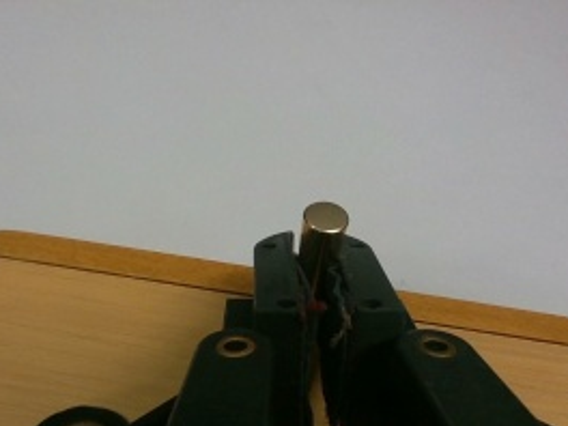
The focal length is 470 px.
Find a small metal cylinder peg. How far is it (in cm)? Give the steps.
Position in the image: (325, 220)
Edge pixels: (315, 289), (327, 204)
Size in the image = √((327 - 315)² + (289 - 204)²) = 86 px
True size ≈ 1.6 cm
Distance from the camera = focal length · true size / size in the image = 470 · 1.6 / 86 = 8.7 cm
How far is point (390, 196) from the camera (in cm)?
18.6
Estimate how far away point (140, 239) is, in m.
0.16
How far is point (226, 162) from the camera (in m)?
0.19
